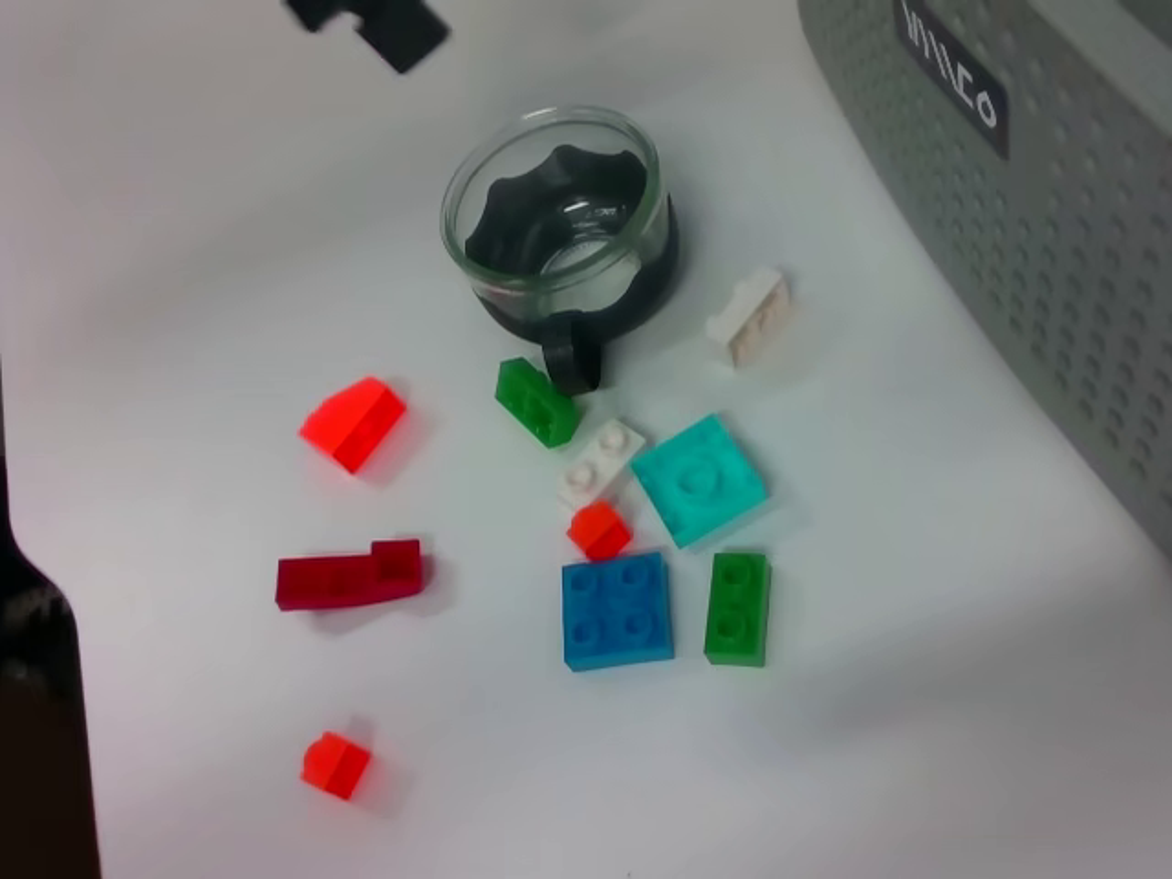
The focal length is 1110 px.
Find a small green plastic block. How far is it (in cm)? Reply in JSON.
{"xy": [738, 603], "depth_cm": 31.7}
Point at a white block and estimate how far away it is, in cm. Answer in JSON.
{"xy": [755, 315], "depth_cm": 36.0}
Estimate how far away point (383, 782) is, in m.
0.33
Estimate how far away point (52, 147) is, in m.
0.54
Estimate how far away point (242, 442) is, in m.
0.42
